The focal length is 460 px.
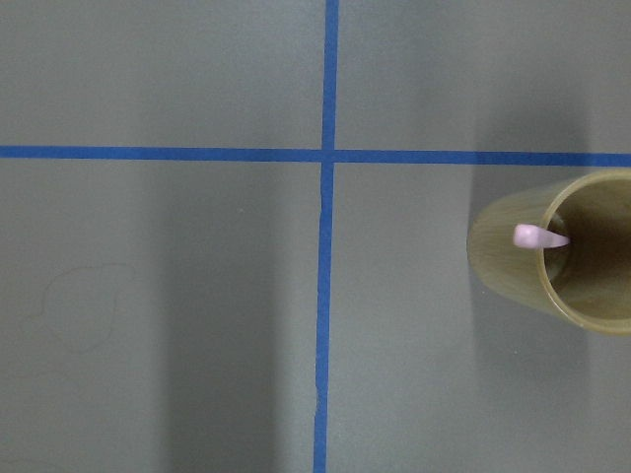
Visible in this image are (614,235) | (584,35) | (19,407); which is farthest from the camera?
(19,407)

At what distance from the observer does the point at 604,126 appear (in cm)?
34.4

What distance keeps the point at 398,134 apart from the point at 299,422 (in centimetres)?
23.8

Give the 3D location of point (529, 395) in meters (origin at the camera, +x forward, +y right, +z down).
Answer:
(0.349, 0.164, 0.123)

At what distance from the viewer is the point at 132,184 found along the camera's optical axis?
36.1 cm

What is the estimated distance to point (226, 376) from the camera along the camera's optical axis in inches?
14.20

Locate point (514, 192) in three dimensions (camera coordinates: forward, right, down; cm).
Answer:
(34.8, 15.1, -3.2)

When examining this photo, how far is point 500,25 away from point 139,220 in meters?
0.317

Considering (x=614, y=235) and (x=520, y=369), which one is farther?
(x=520, y=369)

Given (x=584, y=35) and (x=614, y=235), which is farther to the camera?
(x=584, y=35)

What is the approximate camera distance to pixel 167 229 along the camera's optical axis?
36.1 cm

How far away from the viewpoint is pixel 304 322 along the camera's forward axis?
0.357 metres

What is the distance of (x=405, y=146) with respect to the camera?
0.351m

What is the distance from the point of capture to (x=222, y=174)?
35.8 cm

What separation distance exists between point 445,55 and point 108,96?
26.4cm

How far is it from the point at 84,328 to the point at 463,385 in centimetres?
30.3

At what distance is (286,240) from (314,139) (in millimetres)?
82

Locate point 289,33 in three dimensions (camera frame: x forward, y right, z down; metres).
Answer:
(0.354, -0.021, -0.156)

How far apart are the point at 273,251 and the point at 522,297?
0.180m

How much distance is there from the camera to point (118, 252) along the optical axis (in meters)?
0.363

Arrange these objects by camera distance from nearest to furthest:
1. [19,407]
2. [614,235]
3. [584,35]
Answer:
1. [614,235]
2. [584,35]
3. [19,407]

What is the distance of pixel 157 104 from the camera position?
35.9 cm

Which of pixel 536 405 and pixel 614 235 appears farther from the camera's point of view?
pixel 536 405
